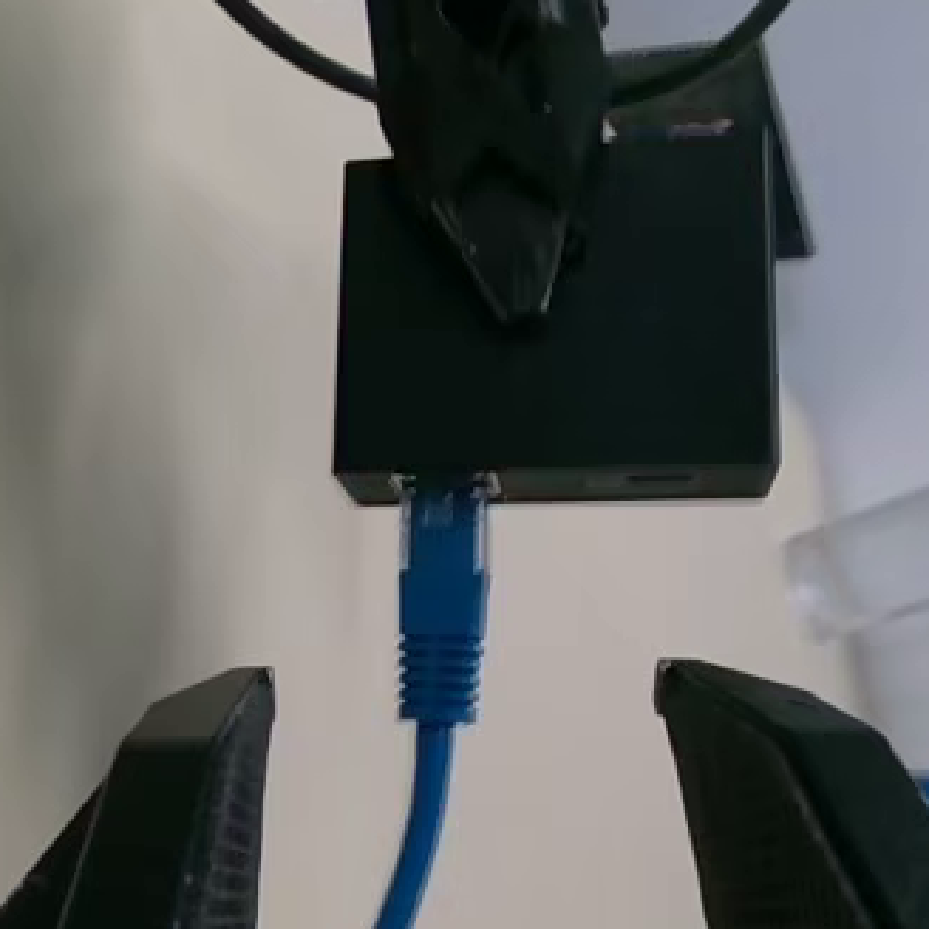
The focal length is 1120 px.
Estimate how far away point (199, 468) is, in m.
0.266
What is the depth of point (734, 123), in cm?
15.8
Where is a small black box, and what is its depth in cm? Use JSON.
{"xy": [638, 395], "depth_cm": 15.3}
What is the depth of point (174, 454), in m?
0.260
